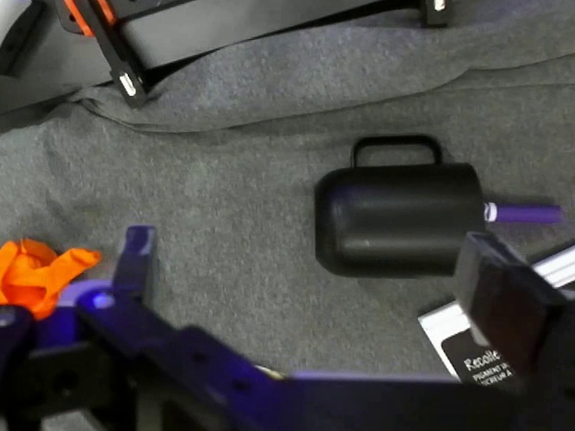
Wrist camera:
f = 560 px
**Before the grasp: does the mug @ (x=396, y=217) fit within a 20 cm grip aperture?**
yes

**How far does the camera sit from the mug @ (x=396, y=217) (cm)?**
The mug @ (x=396, y=217) sits about 37.9 cm away.

